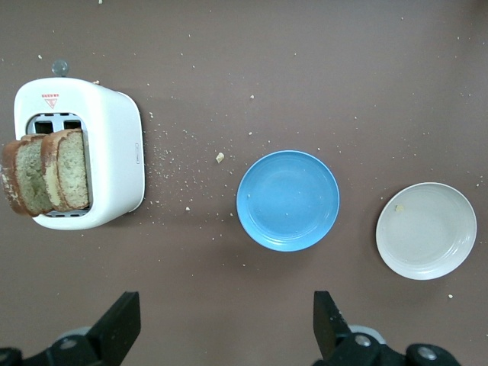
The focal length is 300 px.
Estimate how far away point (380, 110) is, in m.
0.562
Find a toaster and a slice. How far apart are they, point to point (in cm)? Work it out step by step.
Toaster: pixel (51, 104), depth ≈ 41.1 cm
Slice: pixel (62, 150), depth ≈ 37.2 cm
Difference across the image ≈ 7.9 cm
Depth difference = 41.1 - 37.2 = 3.9 cm
Total distance = √(difference across the image² + depth difference²) = √(7.9² + 3.9²) = 8.8 cm
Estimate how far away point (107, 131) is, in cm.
43.0
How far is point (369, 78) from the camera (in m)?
0.555
